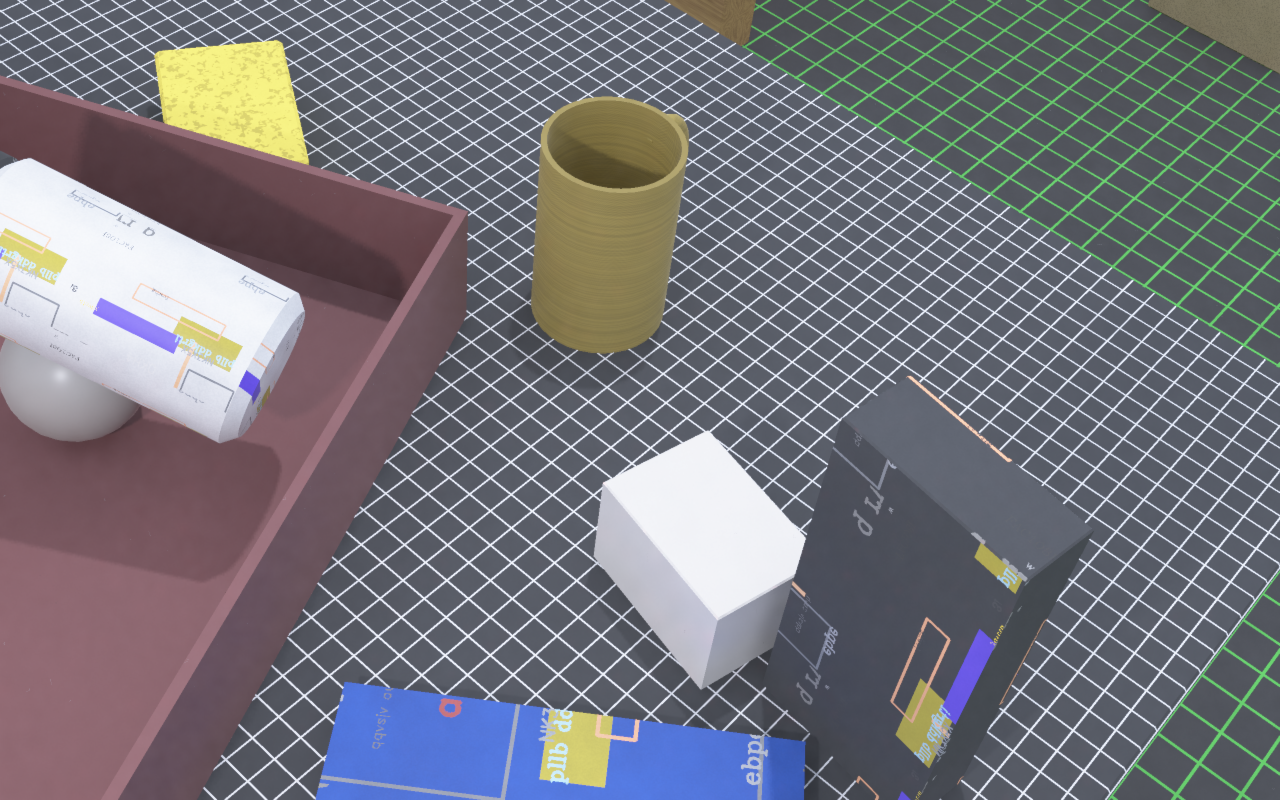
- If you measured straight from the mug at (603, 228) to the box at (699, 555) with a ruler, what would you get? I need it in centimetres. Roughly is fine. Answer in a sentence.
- The straight-line distance between the mug at (603, 228) and the box at (699, 555) is 18 centimetres.
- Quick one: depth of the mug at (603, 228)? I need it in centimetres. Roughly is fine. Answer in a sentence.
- The mug at (603, 228) lies at roughly 75 centimetres from the camera.
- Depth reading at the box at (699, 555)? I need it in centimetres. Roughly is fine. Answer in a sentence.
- Seen from the camera, the box at (699, 555) lies at a depth of 67 centimetres.
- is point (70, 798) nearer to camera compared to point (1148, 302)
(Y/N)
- Y
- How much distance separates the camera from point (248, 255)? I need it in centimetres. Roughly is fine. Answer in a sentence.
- Point (248, 255) has a depth from the camera of 84 centimetres.
